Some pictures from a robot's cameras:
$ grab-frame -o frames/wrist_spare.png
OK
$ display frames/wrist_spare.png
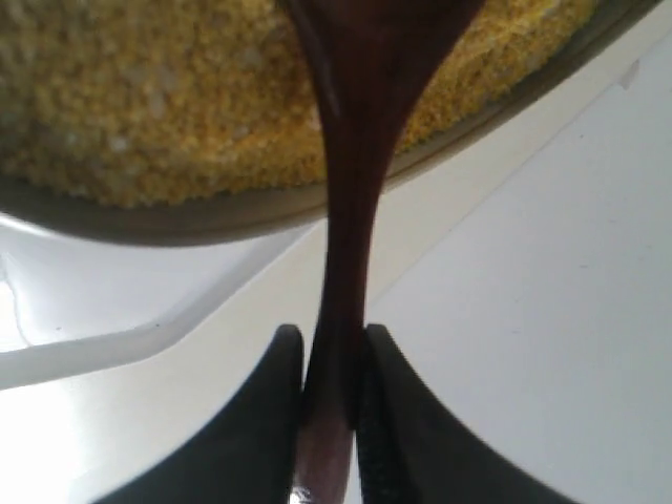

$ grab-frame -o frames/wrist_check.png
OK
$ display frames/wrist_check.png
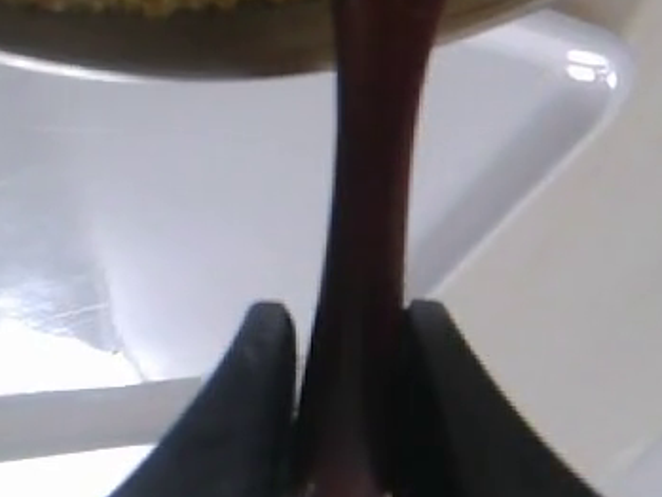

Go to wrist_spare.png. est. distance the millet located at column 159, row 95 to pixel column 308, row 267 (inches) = 13.0
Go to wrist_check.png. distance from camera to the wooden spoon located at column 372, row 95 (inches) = 3.8
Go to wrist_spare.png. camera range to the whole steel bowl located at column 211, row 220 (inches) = 4.2
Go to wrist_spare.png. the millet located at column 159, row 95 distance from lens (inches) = 3.0
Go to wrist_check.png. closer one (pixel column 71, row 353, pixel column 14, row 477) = pixel column 71, row 353
